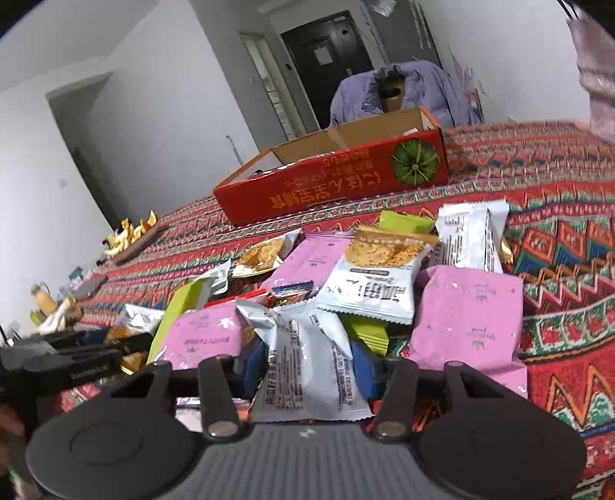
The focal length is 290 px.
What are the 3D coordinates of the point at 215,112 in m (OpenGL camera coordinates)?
(-0.951, 1.688, -2.454)

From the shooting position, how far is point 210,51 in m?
2.004

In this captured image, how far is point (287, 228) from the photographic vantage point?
1.184 ft

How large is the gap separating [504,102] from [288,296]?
154.9 centimetres

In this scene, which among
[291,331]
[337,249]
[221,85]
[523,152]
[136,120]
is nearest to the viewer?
[291,331]

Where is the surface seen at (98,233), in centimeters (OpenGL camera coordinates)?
(-211.5, 44.5, -228.2)

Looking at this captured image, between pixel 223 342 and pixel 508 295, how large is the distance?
0.166 metres

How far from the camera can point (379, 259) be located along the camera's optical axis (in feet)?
0.585

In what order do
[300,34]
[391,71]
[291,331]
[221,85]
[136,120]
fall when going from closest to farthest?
[291,331] → [391,71] → [221,85] → [136,120] → [300,34]

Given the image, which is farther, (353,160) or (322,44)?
(322,44)

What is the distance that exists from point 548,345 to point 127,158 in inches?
164.30

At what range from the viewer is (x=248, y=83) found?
8.514 ft

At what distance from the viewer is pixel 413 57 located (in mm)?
2028

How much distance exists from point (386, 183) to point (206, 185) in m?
3.187

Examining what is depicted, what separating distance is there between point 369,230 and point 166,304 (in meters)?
0.265

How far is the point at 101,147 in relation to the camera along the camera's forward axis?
2930mm

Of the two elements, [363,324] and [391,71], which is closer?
[363,324]

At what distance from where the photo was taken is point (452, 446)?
0.150 ft

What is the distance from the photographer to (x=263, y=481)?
0.040 metres

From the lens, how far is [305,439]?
0.053 meters

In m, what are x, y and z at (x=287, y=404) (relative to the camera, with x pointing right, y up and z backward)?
(-0.009, -0.054, -0.114)

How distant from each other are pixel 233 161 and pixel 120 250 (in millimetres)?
2513

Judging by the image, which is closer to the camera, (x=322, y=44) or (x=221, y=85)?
(x=221, y=85)
